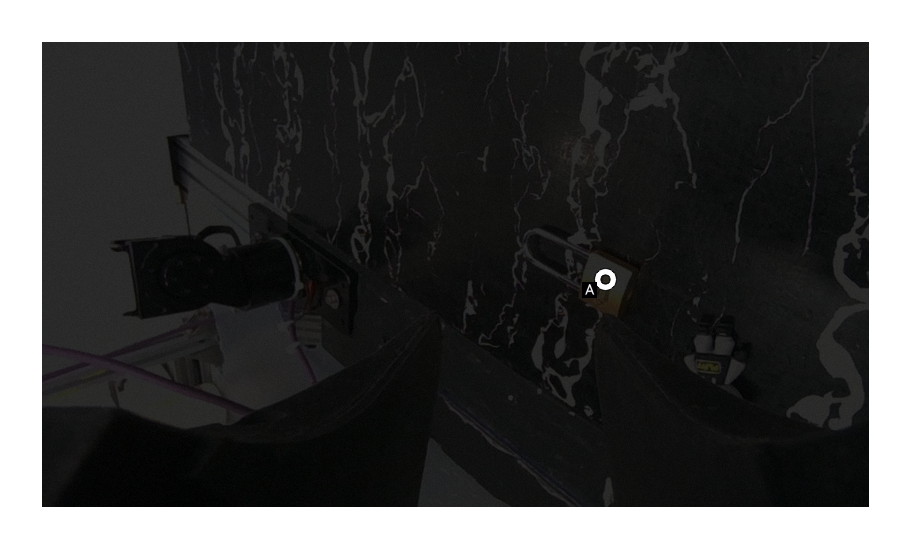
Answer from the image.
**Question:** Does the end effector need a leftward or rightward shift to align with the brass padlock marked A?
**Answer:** right

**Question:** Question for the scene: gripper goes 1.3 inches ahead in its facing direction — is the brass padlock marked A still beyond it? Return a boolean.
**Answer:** true

